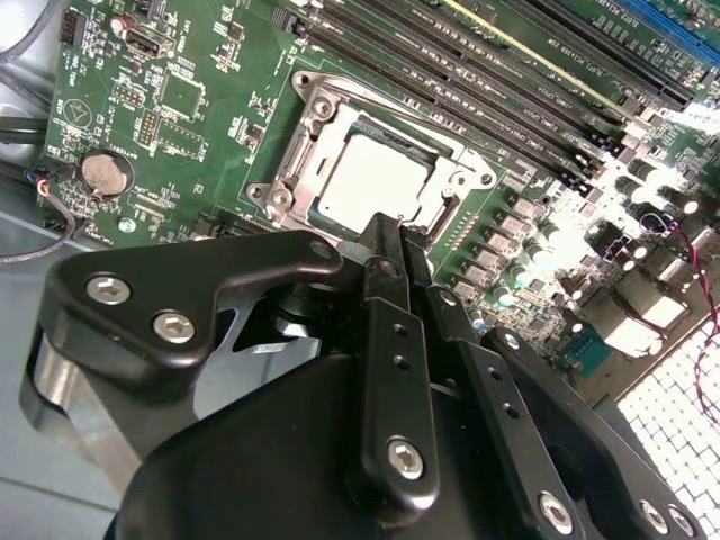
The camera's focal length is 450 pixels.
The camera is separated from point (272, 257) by 10.1 centimeters.
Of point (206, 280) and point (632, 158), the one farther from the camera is point (632, 158).
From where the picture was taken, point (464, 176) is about 20.2 centimeters away.
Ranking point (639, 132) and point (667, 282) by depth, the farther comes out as point (667, 282).
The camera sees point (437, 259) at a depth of 23.1 centimeters.
